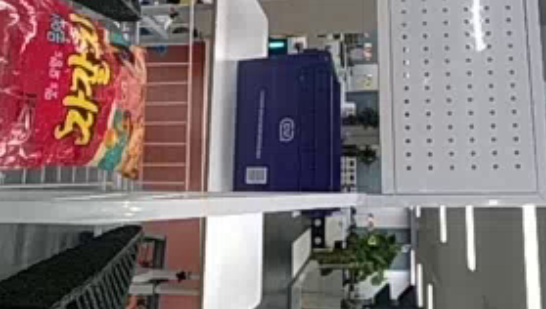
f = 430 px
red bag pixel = (47,88)
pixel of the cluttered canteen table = no cluttered canteen table visible
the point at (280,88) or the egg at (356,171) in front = can't see any egg
